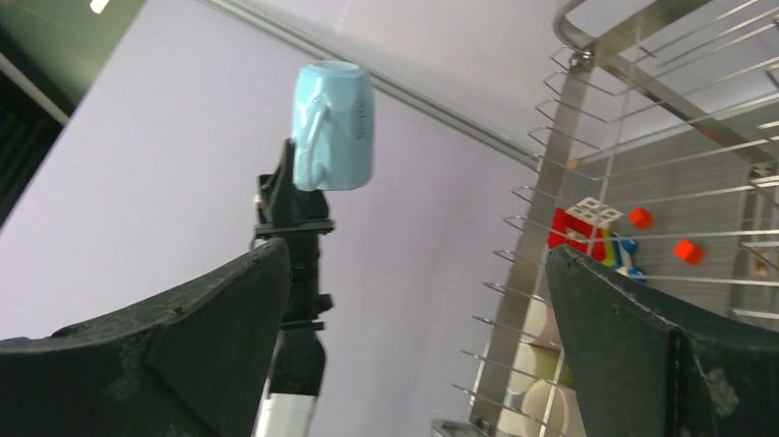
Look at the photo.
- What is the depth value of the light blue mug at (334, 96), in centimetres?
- Somewhere near 39.0 centimetres.
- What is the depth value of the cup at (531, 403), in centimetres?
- Somewhere near 64.3 centimetres.
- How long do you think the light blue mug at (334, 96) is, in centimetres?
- 11.8 centimetres end to end.
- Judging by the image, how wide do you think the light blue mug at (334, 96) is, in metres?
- Roughly 0.073 metres.
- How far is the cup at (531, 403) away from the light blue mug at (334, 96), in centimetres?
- Just about 52.4 centimetres.
